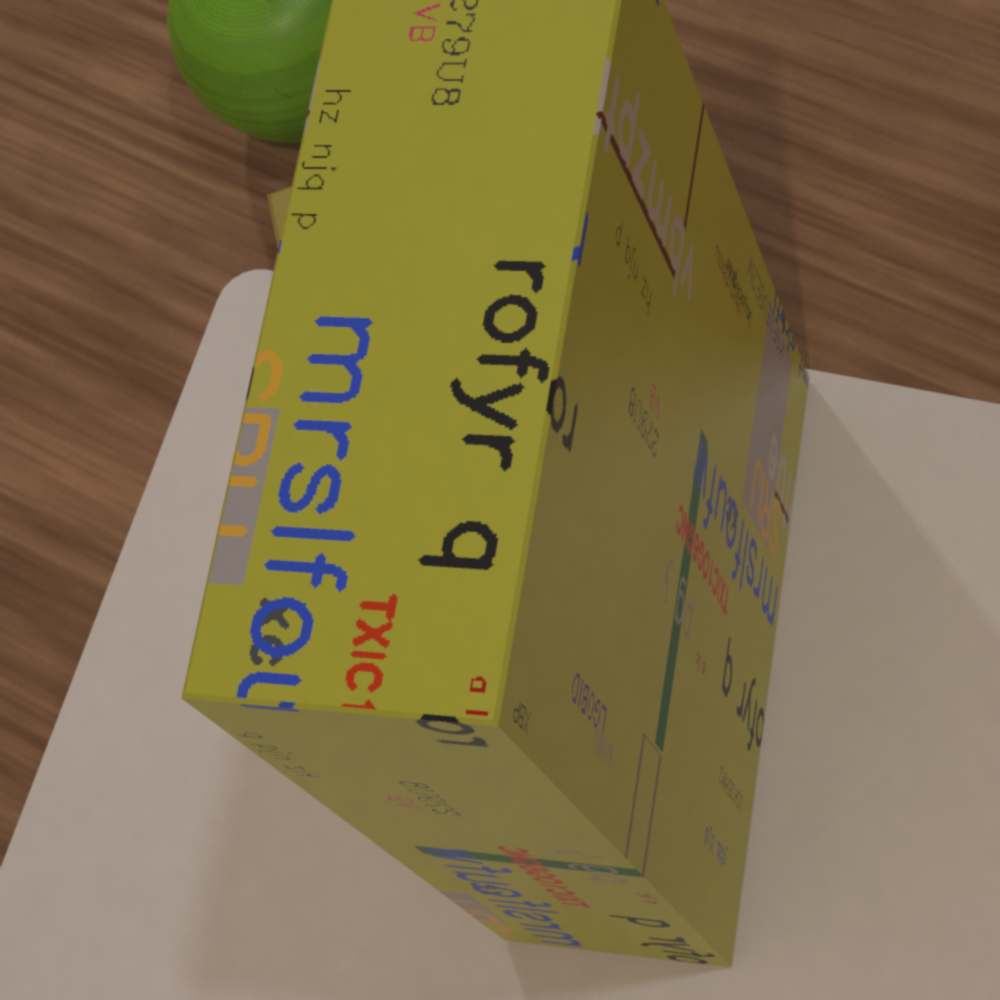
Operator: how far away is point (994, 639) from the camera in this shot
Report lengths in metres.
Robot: 0.589 meters
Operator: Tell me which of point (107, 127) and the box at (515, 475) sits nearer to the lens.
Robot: the box at (515, 475)
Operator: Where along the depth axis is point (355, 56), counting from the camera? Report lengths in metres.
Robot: 0.450 meters
